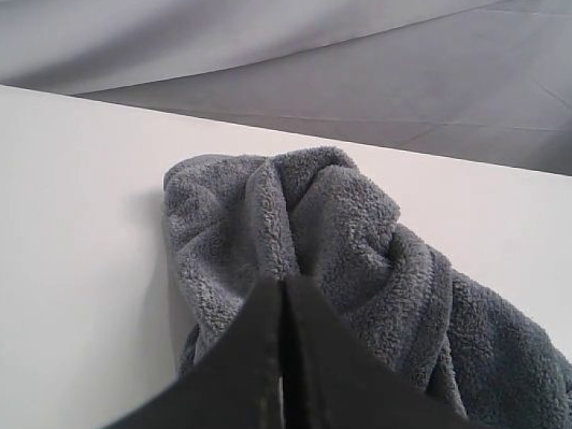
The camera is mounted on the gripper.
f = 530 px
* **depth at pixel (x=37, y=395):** 298 millimetres
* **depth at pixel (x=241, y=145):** 568 millimetres
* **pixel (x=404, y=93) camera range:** 1028 millimetres
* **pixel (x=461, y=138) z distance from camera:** 1090 millimetres
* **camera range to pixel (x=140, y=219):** 439 millimetres
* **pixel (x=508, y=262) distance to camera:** 480 millimetres
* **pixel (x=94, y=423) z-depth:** 290 millimetres
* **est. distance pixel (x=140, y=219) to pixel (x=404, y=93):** 727 millimetres
